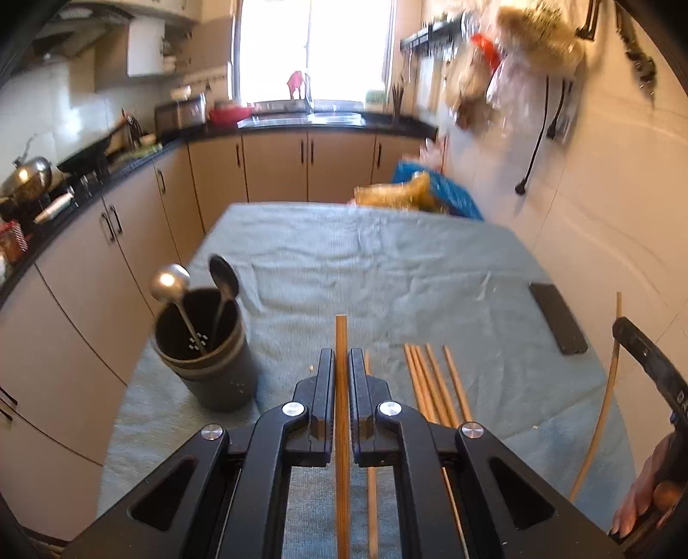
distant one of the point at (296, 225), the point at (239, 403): point at (296, 225)
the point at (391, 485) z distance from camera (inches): 7.4
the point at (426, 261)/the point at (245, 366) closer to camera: point at (245, 366)
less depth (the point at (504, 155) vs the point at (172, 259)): point at (504, 155)
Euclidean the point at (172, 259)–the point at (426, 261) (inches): 53.4
